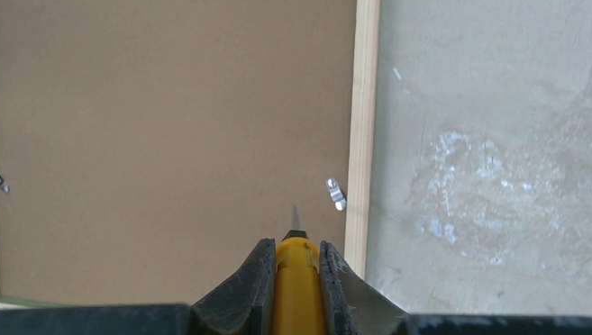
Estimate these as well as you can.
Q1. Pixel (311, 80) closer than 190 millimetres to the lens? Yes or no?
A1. no

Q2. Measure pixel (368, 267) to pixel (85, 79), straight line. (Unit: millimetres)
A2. about 261 millimetres

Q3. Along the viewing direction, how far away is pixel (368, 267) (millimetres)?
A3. about 271 millimetres

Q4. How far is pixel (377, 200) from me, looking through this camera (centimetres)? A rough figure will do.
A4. about 27 centimetres

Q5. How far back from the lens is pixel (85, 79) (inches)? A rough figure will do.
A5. about 12 inches

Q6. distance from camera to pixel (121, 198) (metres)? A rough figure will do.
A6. about 0.31 metres

